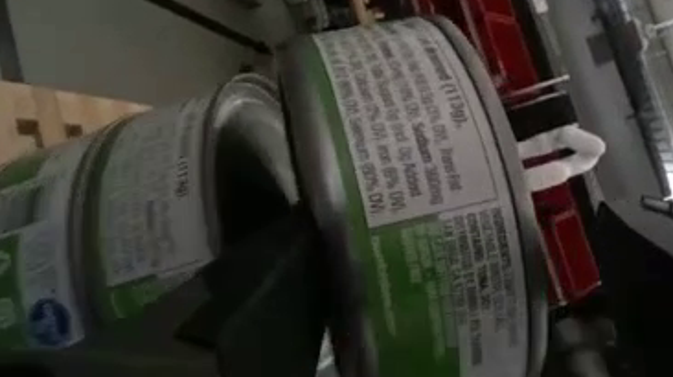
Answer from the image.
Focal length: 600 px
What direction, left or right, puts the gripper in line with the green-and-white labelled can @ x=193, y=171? left
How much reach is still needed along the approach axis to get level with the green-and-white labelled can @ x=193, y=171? 1.8 cm
